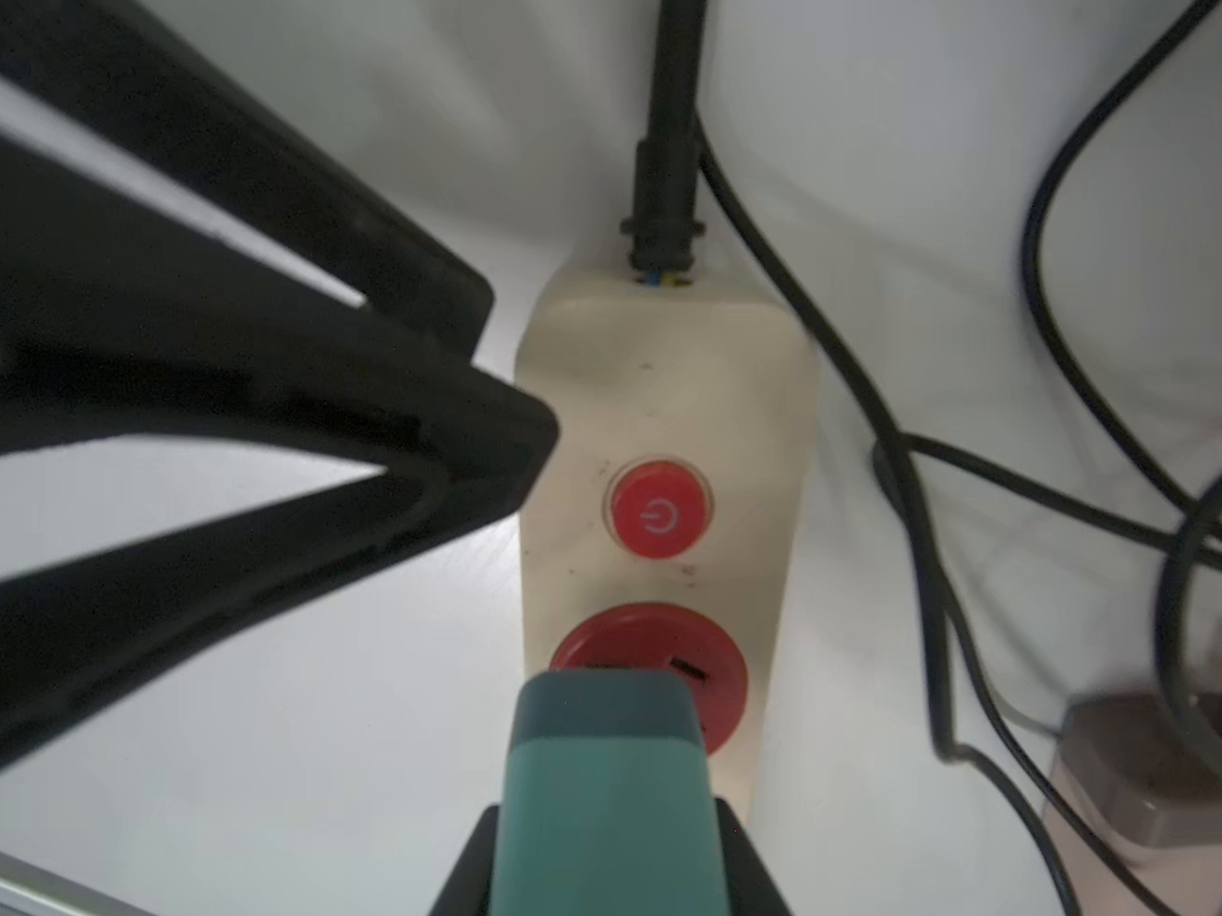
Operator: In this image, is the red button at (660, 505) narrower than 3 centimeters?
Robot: Yes
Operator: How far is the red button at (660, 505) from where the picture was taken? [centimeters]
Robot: About 9.4 centimeters
